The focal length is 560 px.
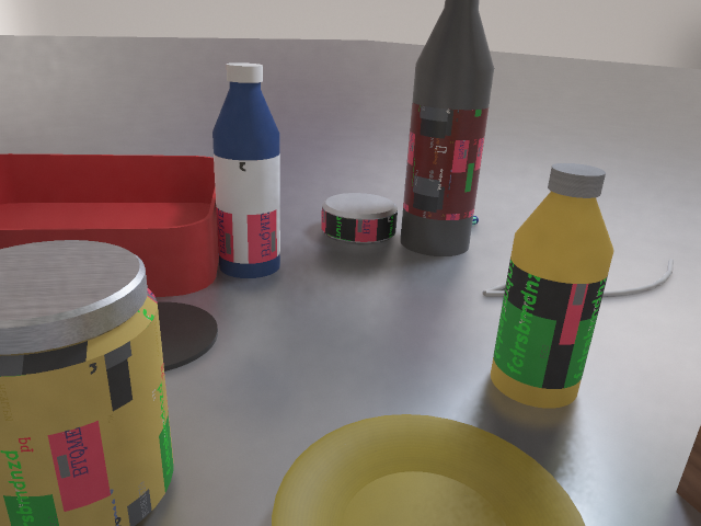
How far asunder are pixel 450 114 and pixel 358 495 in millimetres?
368

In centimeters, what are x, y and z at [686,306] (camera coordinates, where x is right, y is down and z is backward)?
(30.3, 3.9, -50.8)

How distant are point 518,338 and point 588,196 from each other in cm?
9.6

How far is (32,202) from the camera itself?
675mm

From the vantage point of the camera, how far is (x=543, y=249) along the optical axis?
12.91 inches

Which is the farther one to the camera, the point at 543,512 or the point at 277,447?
the point at 277,447

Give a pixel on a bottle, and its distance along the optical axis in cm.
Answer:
(553,292), 33.2 cm

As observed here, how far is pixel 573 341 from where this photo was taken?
344 mm

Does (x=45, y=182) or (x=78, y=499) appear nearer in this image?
(x=78, y=499)

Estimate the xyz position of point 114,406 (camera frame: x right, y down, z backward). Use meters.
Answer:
(-0.097, 0.059, -0.231)

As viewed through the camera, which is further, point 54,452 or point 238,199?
point 238,199

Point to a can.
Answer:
(358, 218)

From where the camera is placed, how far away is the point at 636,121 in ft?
5.05

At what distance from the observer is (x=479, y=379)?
389mm

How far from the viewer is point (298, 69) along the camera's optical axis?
8.156ft

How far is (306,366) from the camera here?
39.4 centimetres

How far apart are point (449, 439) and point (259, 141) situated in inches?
11.33

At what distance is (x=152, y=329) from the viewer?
0.811 ft

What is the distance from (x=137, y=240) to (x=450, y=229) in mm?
302
